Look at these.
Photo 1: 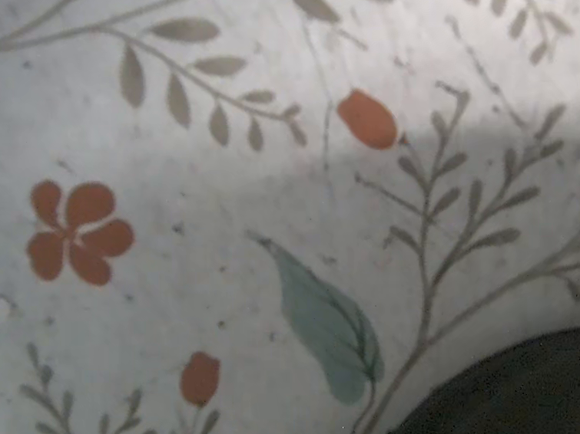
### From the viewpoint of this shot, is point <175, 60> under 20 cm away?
yes

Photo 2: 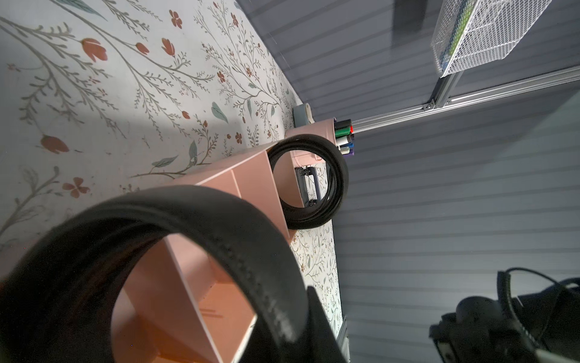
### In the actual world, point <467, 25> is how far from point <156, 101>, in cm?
45.8 cm

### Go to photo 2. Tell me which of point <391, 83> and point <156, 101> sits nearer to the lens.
point <156, 101>

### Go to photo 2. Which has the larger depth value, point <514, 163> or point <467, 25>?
point <514, 163>

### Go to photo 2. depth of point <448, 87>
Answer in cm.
65.3 cm

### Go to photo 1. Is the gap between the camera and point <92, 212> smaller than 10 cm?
yes

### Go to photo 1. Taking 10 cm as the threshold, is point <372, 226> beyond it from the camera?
no

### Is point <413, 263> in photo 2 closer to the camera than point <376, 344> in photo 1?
no

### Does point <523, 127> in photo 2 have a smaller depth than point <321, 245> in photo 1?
no

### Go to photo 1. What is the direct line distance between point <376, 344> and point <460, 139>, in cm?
3.4 cm

